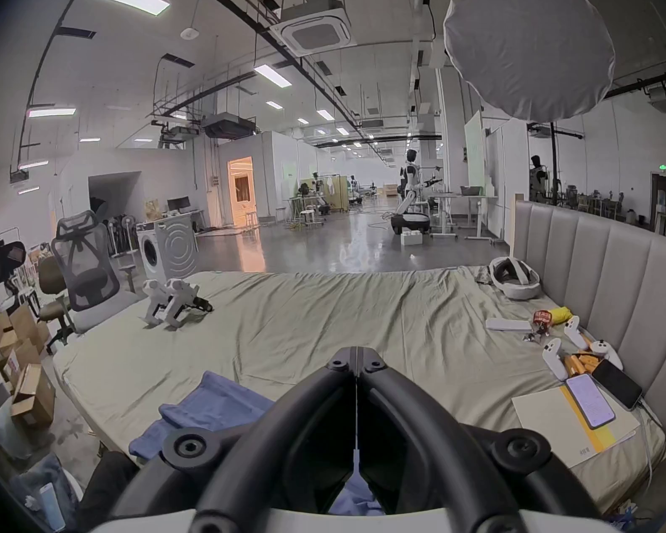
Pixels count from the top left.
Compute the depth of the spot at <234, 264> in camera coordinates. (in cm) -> 357.4 cm
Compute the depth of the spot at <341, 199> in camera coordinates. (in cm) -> 720.2 cm
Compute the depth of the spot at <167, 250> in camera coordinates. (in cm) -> 243.3 cm
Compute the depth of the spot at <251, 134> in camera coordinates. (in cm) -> 692.3 cm
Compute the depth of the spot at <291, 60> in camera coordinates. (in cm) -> 348.2 cm
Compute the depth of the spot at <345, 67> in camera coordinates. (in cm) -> 579.1 cm
